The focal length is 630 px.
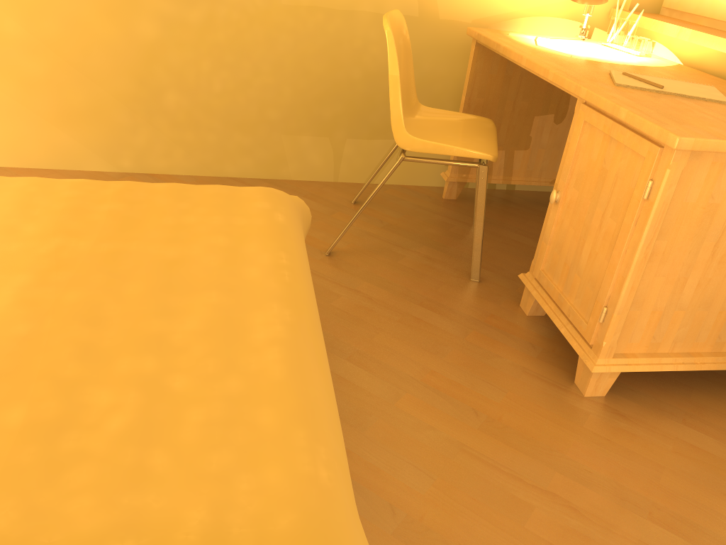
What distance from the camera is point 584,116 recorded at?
1.68 metres

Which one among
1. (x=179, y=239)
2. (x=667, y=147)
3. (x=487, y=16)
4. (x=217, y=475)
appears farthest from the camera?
(x=487, y=16)

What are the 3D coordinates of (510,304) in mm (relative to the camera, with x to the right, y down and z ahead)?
(482, 106, 2059)

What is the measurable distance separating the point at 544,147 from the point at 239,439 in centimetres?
228

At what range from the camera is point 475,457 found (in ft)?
4.71

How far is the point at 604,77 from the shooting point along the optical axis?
183 centimetres

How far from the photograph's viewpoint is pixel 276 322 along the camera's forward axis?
1062mm

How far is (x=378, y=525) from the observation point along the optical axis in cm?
124

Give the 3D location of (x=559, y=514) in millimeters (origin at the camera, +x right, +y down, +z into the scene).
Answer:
(412, 507, 1320)

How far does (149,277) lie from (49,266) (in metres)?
0.18

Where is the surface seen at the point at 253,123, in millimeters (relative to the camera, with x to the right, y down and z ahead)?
(-460, -624, 2643)

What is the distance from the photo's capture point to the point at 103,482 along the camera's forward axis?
737 millimetres

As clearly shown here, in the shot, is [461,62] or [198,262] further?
[461,62]

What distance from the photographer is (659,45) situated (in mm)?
2431

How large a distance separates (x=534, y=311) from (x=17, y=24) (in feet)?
6.93

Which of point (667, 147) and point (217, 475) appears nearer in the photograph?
point (217, 475)

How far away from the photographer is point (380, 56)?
8.51 feet

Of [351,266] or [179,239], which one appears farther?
[351,266]

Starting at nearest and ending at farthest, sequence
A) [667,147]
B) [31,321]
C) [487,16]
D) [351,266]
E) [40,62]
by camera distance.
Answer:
1. [31,321]
2. [667,147]
3. [351,266]
4. [40,62]
5. [487,16]

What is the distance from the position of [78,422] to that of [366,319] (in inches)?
44.6

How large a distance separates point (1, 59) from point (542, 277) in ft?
6.94

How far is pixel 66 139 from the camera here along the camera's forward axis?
254 cm

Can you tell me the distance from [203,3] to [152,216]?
137 cm
